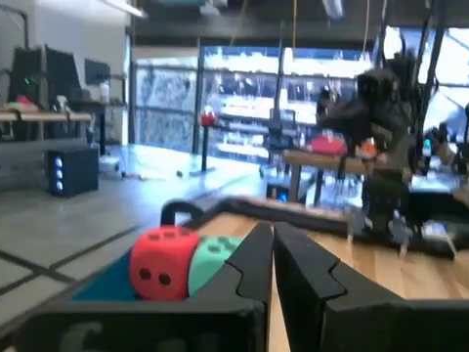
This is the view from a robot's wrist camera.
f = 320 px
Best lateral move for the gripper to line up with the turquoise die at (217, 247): left.
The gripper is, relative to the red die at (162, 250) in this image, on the right.
